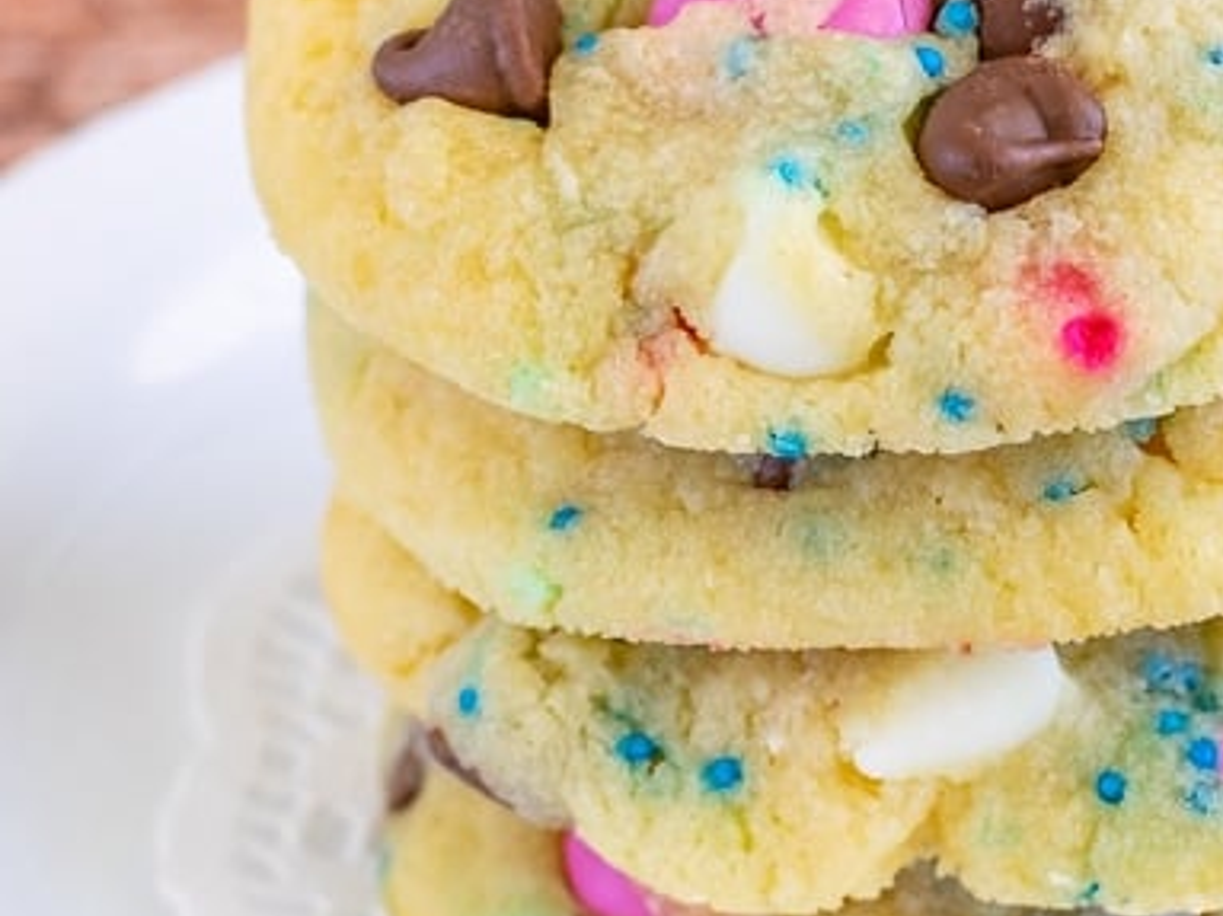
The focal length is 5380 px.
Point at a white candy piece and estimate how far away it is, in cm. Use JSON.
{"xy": [956, 713], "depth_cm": 31.2}
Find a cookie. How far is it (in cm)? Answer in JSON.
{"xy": [981, 509], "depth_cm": 30.3}
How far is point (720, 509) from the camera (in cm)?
30.5
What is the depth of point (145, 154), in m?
0.386
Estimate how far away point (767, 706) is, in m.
0.313
